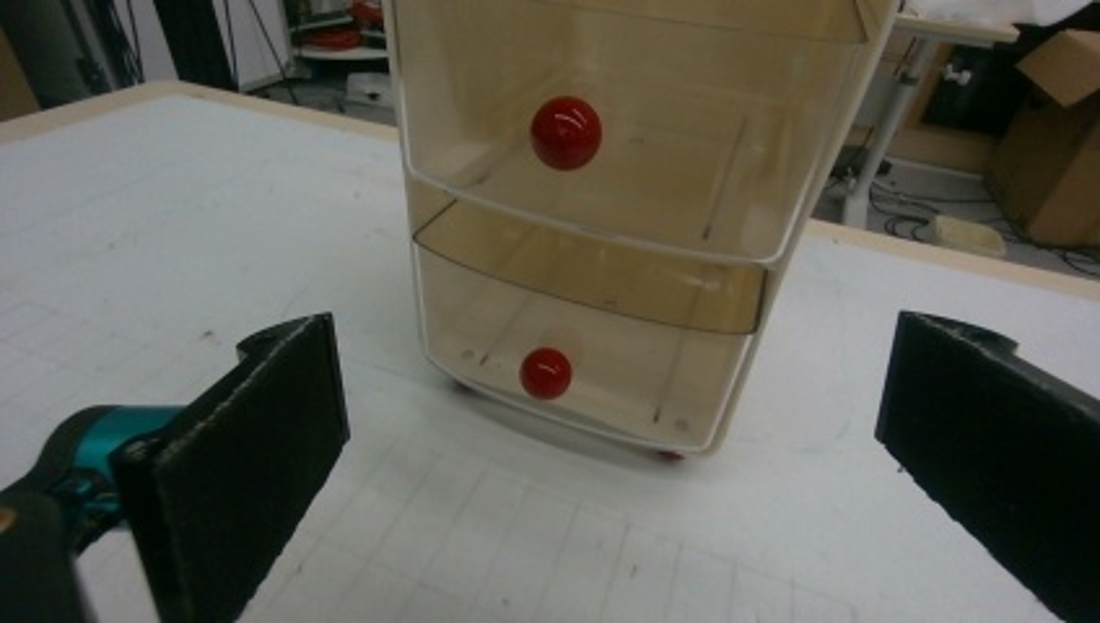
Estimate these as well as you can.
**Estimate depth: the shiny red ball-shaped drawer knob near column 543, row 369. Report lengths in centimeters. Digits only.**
18.1

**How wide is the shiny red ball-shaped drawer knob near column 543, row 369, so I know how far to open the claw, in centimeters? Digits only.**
1.7

